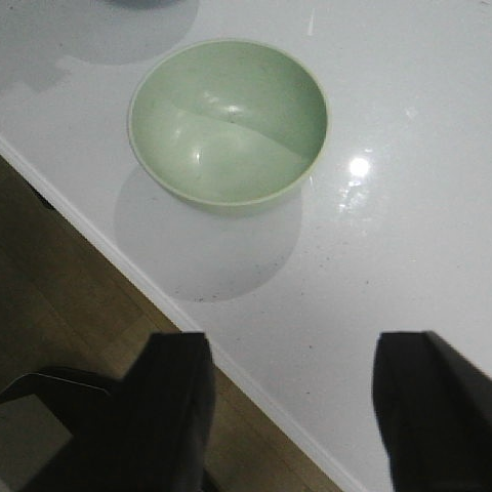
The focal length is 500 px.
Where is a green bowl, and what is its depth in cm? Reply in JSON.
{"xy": [229, 120], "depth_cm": 40.4}
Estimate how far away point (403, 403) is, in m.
0.09
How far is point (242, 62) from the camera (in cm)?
37.1
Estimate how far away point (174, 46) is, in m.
0.43
